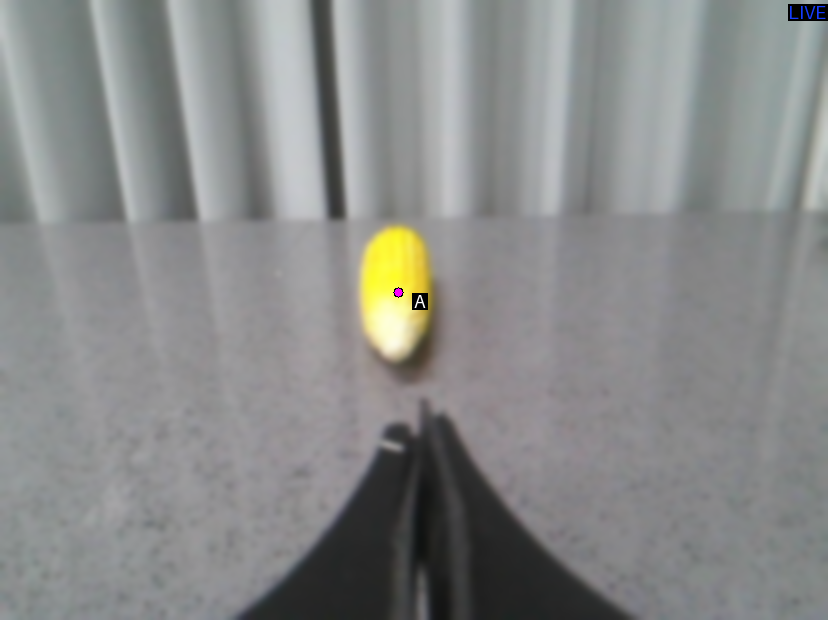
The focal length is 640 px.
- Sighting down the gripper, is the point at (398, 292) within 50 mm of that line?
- No
